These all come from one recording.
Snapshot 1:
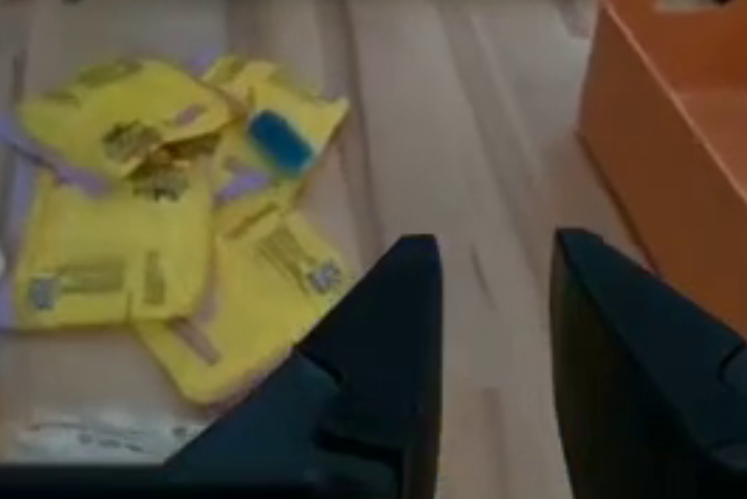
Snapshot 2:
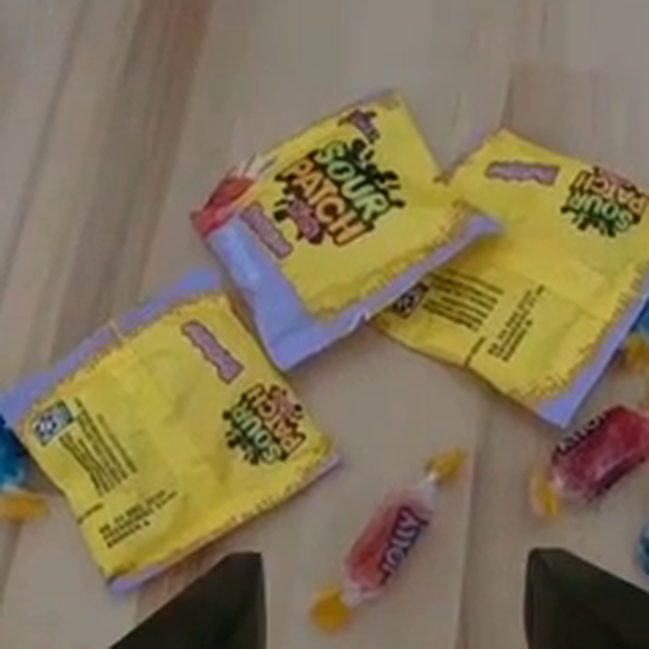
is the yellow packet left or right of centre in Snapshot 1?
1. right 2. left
2.
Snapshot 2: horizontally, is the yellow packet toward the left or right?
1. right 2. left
2.
